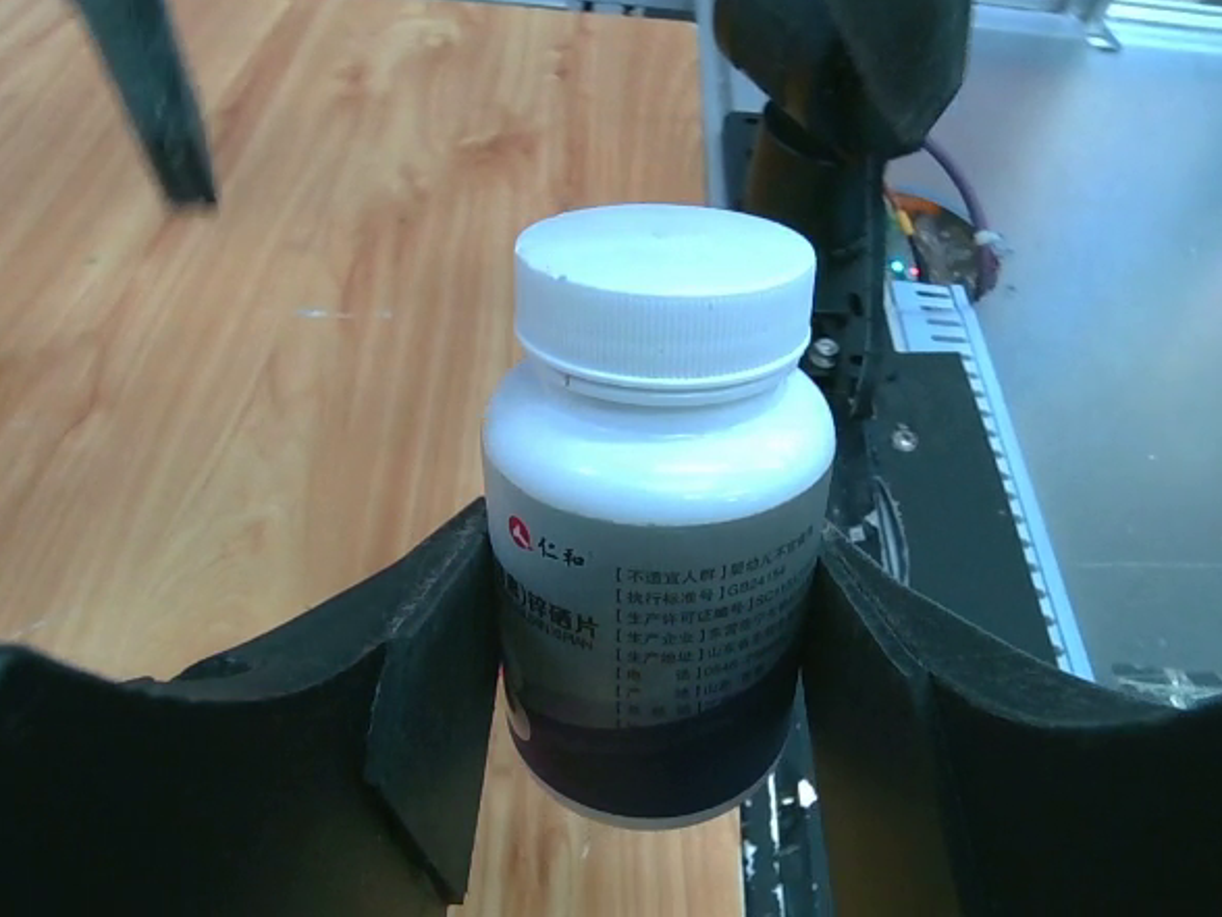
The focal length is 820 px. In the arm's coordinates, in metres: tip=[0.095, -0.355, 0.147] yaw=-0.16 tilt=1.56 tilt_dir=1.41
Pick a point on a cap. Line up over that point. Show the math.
Cap: pixel (639, 294)
Going straight down, the gripper lands at: (655, 526)
Error right in the picture ≈ -0.006 m
Error up in the picture ≈ -0.013 m (as if seen from straight overhead; perspective puts the point's pixel above the landing spot)
Picture right, in the arm's axes = (cos(yaw), sin(yaw)) = (cos(-0.16), sin(-0.16)) = (0.987, -0.159)
Picture up, in the arm's axes = (-sin(yaw), cos(yaw)) = (0.159, 0.987)
Move = error right × picture right + error up × picture up = -0.006 × (0.987, -0.159) + (-0.013) × (0.159, 0.987) = (-0.008, -0.012) m
Goal = tip + move = (0.095, -0.355) + (-0.008, -0.012) = (0.087, -0.367) m
Length of the move = √((-0.008)² + (-0.012)²) = 0.014 m
Already lined up (within 0.02 m)? 0.014 < 0.02, so yes
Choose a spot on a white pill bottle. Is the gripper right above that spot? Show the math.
White pill bottle: pixel (661, 433)
Going straight down, the gripper lands at: (655, 526)
Error right in the picture ≈ -0.003 m
Error up in the picture ≈ -0.021 m (as if seen from straight overhead; perspective puts the point's pixel above the landing spot)
Picture right, in the arm's axes = (cos(yaw), sin(yaw)) = (cos(-0.16), sin(-0.16)) = (0.987, -0.159)
Picture up, in the arm's axes = (-sin(yaw), cos(yaw)) = (0.159, 0.987)
Move = error right × picture right + error up × picture up = -0.003 × (0.987, -0.159) + (-0.021) × (0.159, 0.987) = (-0.006, -0.020) m
Goal = tip + move = (0.095, -0.355) + (-0.006, -0.020) = (0.089, -0.375) m
Length of the move = √((-0.006)² + (-0.020)²) = 0.021 m
Lined up (within 0.02 m)? 0.021 ≥ 0.02, so no
